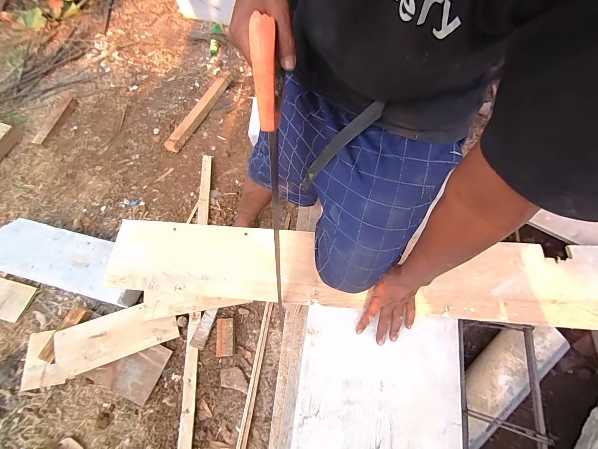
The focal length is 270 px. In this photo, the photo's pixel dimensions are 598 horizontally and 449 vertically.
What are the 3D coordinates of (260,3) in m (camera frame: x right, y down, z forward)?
(-0.043, -0.245, 0.299)

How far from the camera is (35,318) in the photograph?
1099 millimetres

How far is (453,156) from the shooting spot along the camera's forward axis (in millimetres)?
407

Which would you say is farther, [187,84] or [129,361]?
[187,84]

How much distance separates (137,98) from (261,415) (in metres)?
1.67

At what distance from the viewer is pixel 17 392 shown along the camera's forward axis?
994mm

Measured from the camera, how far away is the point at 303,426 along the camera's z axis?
503 millimetres

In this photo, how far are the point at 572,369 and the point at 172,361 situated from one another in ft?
4.06

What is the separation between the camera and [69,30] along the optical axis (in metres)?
1.75

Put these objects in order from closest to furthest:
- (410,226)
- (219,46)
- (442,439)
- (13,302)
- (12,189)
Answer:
(410,226), (442,439), (13,302), (12,189), (219,46)

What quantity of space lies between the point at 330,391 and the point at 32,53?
8.369 feet

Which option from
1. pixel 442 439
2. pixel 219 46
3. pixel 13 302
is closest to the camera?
pixel 442 439

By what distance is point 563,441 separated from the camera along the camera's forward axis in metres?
0.65

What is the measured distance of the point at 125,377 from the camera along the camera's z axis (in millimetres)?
972

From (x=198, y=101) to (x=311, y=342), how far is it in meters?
1.44

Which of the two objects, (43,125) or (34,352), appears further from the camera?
(43,125)

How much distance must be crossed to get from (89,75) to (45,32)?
0.57 metres

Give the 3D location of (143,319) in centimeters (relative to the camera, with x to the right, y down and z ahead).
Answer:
(-57.0, 34.9, 99.1)

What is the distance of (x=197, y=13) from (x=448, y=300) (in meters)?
2.28

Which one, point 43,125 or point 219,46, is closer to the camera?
point 43,125

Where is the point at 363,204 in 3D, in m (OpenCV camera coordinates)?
(0.103, -0.033, 0.430)

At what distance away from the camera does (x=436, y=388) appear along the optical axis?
515 mm

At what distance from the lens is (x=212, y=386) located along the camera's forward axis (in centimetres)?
94.5
